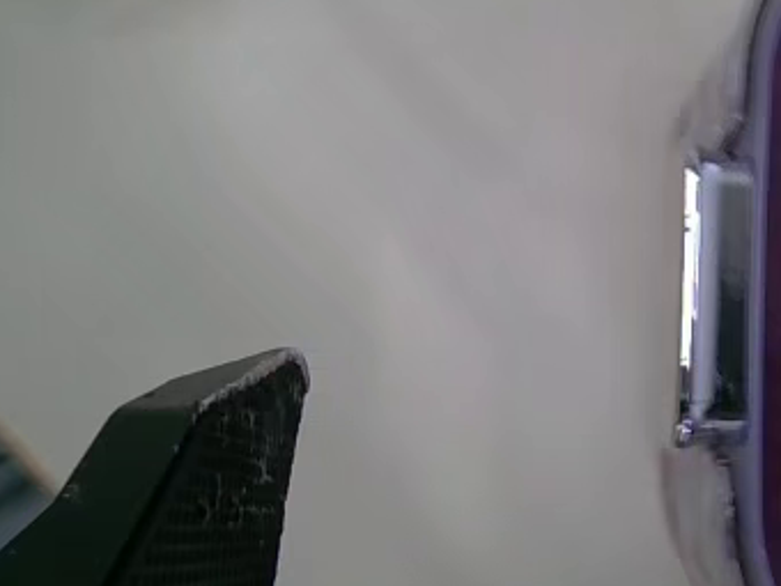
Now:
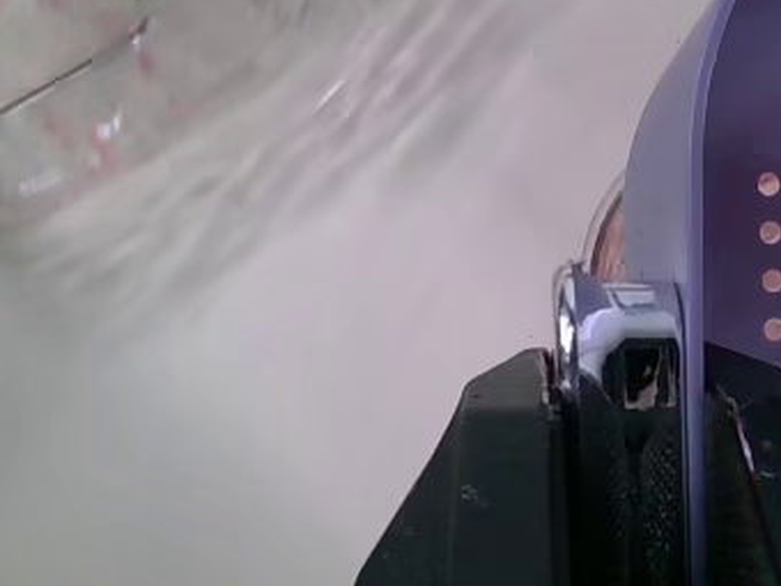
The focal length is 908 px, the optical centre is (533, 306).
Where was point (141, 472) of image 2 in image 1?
[138, 182]
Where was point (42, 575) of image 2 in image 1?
[8, 277]
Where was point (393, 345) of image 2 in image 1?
[450, 99]
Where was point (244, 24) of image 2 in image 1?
out of view
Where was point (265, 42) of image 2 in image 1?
out of view
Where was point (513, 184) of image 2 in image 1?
out of view
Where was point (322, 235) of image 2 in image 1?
out of view
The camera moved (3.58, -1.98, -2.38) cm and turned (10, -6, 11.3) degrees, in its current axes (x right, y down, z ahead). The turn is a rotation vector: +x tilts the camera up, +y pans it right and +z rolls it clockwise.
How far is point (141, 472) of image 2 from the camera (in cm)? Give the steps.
Match in image 1: (138, 182)
Lens distortion: small
Corrected for the turn = (138, 182) rotated by (-10, 6, -11.3) degrees = (246, 409)
Parallax in x = 246 − 141 = 105 px
Pixels from centre = 246 − 533 = -287 px
Depth = (focal length × move right − pixels from centre × move ahead) ÷ parallax = (908 × 3.58 − (-287) × (-2.38)) ÷ 105 = (3250.64 − 683.06) ÷ 105 = 2567.58 ÷ 105 = 24.5 cm
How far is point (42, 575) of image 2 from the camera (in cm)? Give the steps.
Match in image 1: (8, 277)
Lens distortion: small
Corrected for the turn = (8, 277) rotated by (-10, 6, -11.3) degrees = (139, 524)
Parallax in x = 139 − 42 = 97 px
Pixels from centre = 139 − 533 = -394 px
Depth = (focal length × move right − pixels from centre × move ahead) ÷ parallax = (908 × 3.58 − (-394) × (-2.38)) ÷ 97 = (3250.64 − 937.72) ÷ 97 = 2312.92 ÷ 97 = 23.8 cm
